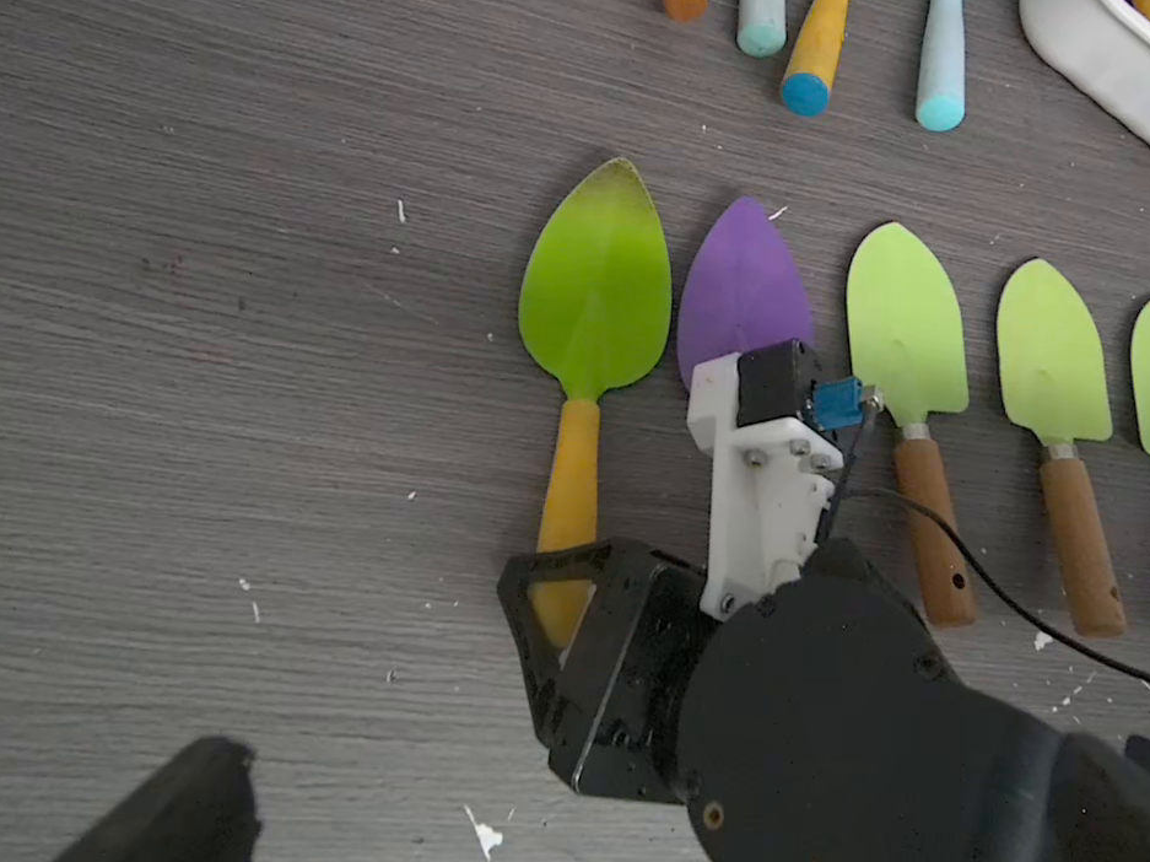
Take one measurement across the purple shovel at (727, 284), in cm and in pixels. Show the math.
True size ≈ 6.2 cm
Edge pixels: (680, 298), (796, 264)
Size in the image = √((796 − 680)² + (298 − 264)²) = 121 px
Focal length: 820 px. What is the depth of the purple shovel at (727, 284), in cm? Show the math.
Distance = focal length × true size / size in the image = 820 × 6.2 / 121 = 42.0 cm
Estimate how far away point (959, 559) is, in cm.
37.3
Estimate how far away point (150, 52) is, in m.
0.362
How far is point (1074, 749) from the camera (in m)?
0.092
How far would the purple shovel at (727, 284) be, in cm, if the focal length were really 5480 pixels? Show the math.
Distance = focal length × true size / size in the image = 5480 × 6.2 / 121 = 280.8 cm
